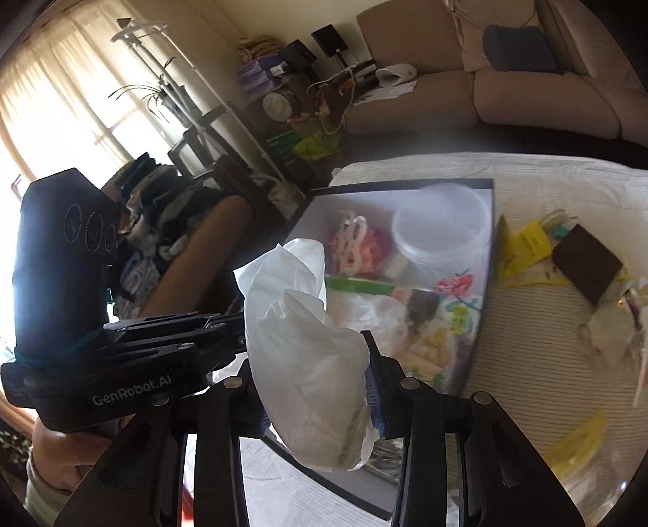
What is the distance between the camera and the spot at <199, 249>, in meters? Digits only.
0.827
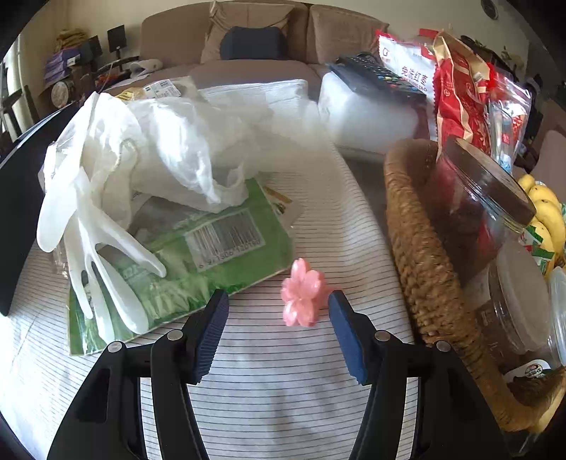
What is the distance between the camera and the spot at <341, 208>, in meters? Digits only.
0.199
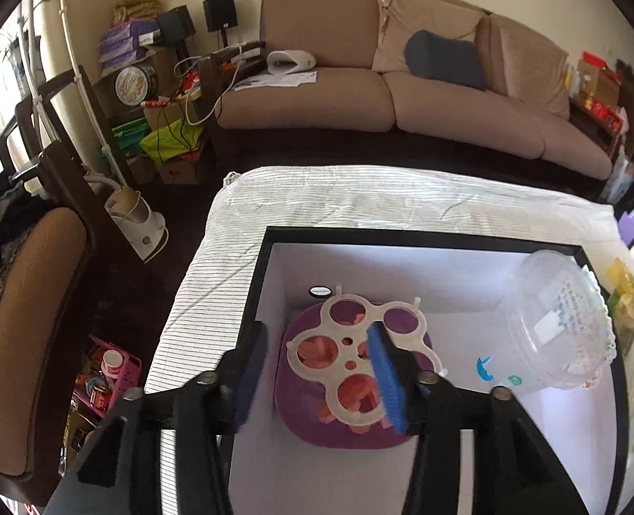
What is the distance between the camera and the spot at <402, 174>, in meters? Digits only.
0.358
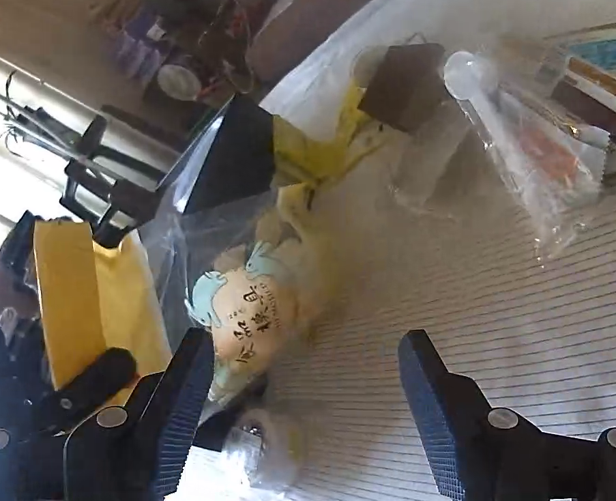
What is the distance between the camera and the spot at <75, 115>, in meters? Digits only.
1.427
